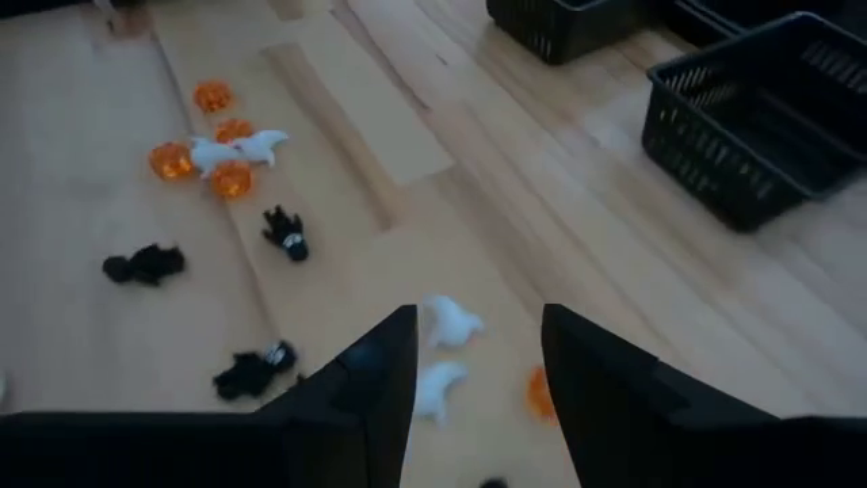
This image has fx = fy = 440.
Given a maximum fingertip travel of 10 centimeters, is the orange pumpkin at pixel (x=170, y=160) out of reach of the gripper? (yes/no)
Yes.
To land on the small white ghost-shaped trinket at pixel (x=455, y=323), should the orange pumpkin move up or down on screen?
Down.
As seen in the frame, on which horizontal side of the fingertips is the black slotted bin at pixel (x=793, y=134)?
Right.
